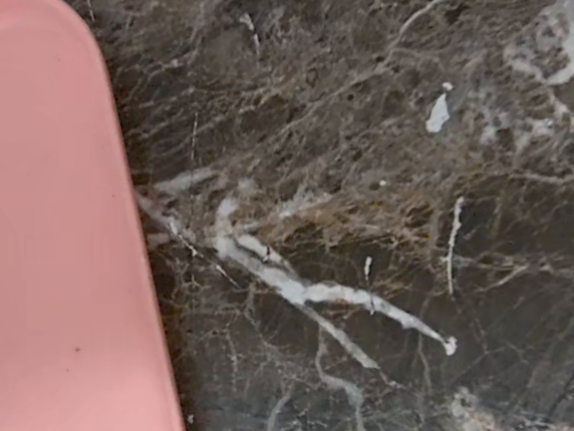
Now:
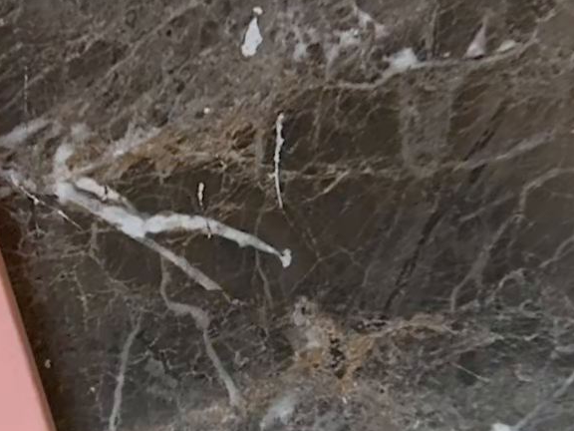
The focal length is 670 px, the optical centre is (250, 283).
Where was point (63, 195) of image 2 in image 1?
[223, 250]
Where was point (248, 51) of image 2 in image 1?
[433, 127]
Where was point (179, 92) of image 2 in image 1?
[356, 160]
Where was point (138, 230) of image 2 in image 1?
[297, 297]
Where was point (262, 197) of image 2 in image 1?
[432, 280]
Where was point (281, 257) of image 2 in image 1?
[445, 345]
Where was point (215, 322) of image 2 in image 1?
[369, 401]
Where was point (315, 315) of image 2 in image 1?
[475, 408]
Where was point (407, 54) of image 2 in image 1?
out of view
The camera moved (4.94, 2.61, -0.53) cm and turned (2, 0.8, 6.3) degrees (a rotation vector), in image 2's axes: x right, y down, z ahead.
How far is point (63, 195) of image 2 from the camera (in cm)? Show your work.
Match in image 1: (223, 250)
Lens distortion: small
With the camera's turn undone = (223, 250) rotated by (-2, -0.8, -6.3) degrees = (212, 277)
Shift in x = 212 − 63 = 149 px
Pixels from centre = 212 − 250 = -38 px
Depth = (focal length × move right − pixels from centre × move ahead) / shift = (670 × 4.94 − (-38) × (-0.53)) / 149 = (3309.8 − 20.14) / 149 = 3289.66 / 149 = 22.1 cm
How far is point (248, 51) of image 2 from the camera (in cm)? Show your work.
Match in image 1: (433, 127)
Lens distortion: small, but non-square pixels can throw off triangulation
Depth ≈ 21.5 cm
